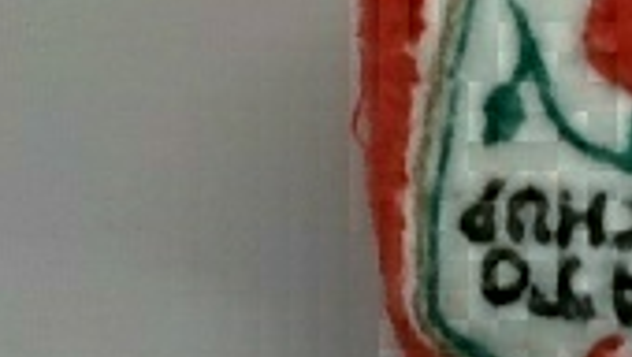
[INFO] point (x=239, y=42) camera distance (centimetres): 20.4
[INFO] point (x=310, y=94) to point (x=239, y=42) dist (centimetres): 1.5
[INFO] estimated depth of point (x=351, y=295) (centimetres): 20.5
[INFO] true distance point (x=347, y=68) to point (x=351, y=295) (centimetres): 4.0
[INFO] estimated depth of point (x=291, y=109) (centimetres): 20.4
